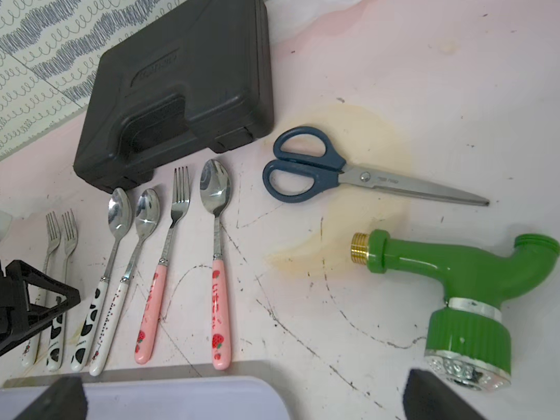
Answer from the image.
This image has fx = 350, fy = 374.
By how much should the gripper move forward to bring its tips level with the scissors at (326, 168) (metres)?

0.207 metres

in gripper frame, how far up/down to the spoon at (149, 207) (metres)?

Down 0.091 metres

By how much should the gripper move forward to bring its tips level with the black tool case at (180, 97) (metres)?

0.289 metres

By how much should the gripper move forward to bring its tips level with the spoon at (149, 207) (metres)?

0.268 metres

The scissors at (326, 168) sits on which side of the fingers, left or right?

Right

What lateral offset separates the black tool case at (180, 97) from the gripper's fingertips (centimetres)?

Left 6.2 centimetres

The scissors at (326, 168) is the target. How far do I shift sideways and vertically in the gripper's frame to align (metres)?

Right 0.069 metres and down 0.024 metres

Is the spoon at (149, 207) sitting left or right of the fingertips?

Left

